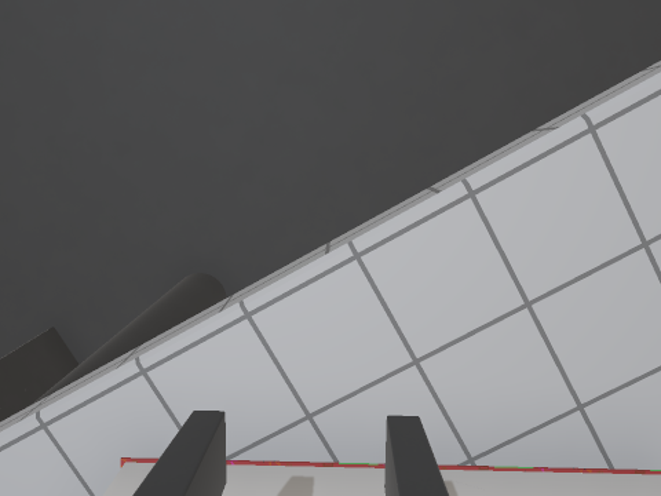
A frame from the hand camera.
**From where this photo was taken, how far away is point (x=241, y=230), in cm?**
91.4 cm

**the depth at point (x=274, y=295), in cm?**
21.0 cm

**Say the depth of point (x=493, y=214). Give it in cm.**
20.2 cm

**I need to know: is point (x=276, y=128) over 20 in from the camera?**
Yes

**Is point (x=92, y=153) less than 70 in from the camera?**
Yes

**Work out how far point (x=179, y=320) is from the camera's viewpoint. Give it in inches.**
27.9 in

